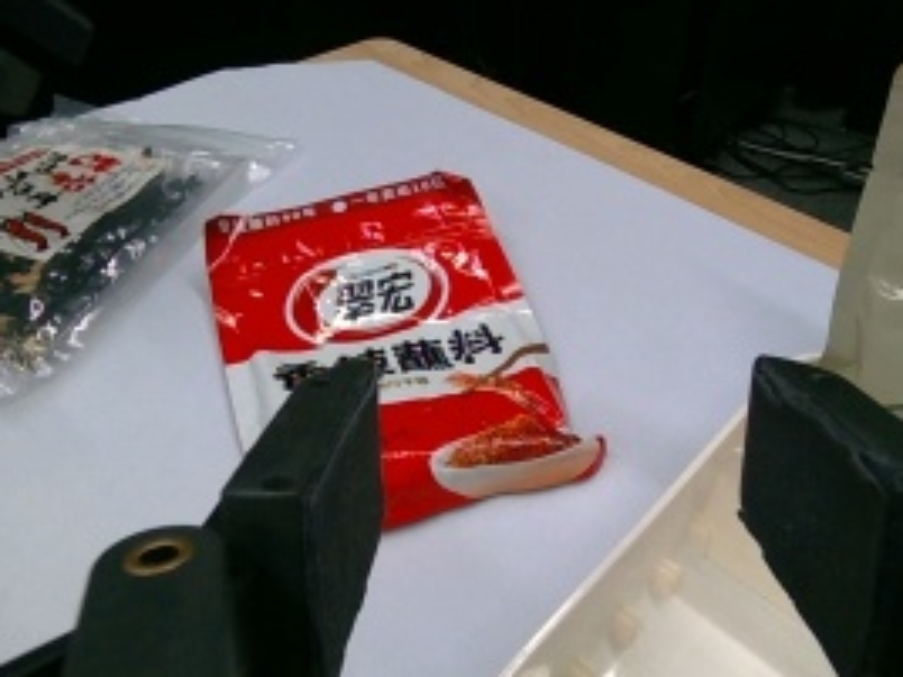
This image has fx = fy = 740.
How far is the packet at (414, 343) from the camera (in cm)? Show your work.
True size ≈ 15.5 cm
Opposite edges: (231, 389), (535, 313)
Apparent size = √((535 - 231)² + (389 - 313)²) = 313 px
Distance = focal length · true size / apparent size = 740 · 15.5 / 313 = 36.6 cm
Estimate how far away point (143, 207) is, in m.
0.44
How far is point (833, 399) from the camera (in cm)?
8.5
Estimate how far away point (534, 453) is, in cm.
30.4
